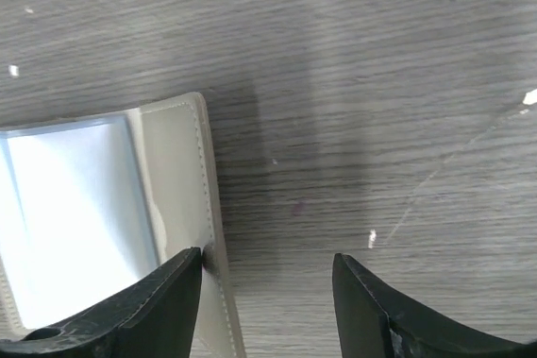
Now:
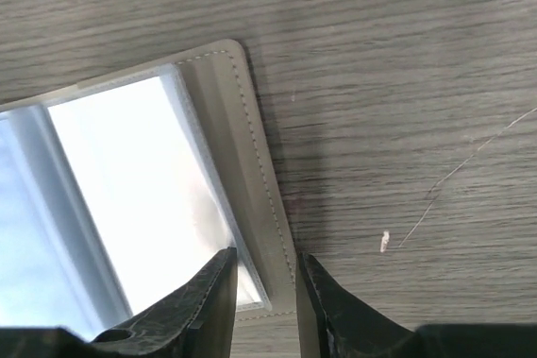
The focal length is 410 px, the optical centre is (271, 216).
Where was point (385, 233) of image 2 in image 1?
[372, 232]
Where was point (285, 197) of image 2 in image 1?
[289, 202]
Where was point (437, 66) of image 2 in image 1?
[408, 97]
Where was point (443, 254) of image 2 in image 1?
[421, 250]
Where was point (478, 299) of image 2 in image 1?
[453, 291]
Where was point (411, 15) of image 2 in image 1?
[385, 58]
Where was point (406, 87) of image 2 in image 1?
[384, 113]
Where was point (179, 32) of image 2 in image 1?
[209, 74]
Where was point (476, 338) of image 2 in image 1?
on the gripper
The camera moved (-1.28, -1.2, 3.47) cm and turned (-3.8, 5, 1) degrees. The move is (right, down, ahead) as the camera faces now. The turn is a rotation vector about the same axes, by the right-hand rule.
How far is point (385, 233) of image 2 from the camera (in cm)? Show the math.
In image 1: (372, 232)
Lens distortion: small
With the camera's turn undone = (372, 232) rotated by (3.8, -5, -1) degrees = (335, 203)
Parallax in x = 335 - 385 = -50 px
Pixels from centre = 335 - 271 = 64 px
Depth = (focal length · move right - pixels from centre · move ahead) / parallax = (410 · (-1.28) - 64 · 3.47) / (-50) = (-524.8 - 222.08) / (-50) = -746.88 / (-50) = 14.9 cm
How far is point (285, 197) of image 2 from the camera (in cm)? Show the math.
In image 1: (289, 202)
Lens distortion: small
With the camera's turn undone = (289, 202) rotated by (3.8, -5, -1) degrees = (253, 175)
Parallax in x = 253 - 285 = -32 px
Pixels from centre = 253 - 271 = -18 px
Depth = (focal length · move right - pixels from centre · move ahead) / parallax = (410 · (-1.28) - (-18) · 3.47) / (-32) = (-524.8 - (-62.46)) / (-32) = -462.34 / (-32) = 14.4 cm
